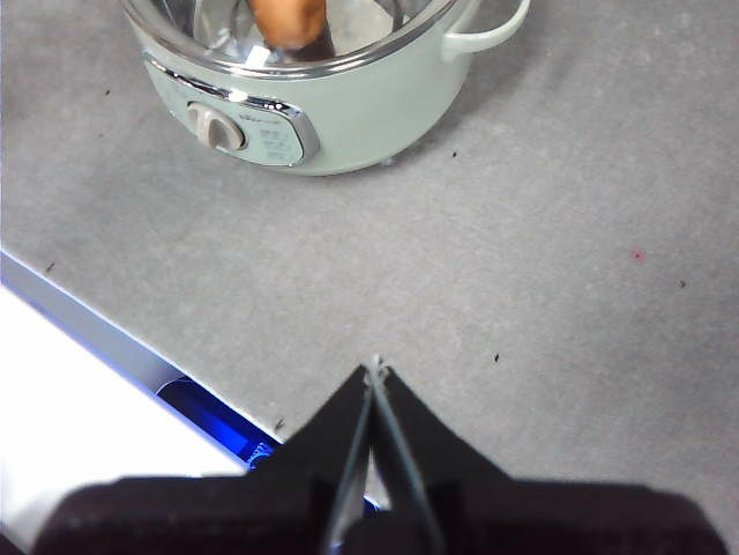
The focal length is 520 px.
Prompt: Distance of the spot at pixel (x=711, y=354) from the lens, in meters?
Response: 0.372 m

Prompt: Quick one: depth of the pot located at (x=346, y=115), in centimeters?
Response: 33.4 cm

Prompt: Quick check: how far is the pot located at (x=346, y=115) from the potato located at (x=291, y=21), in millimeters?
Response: 88 mm

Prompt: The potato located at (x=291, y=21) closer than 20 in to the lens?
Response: Yes

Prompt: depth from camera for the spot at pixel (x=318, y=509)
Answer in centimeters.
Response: 6.1 cm

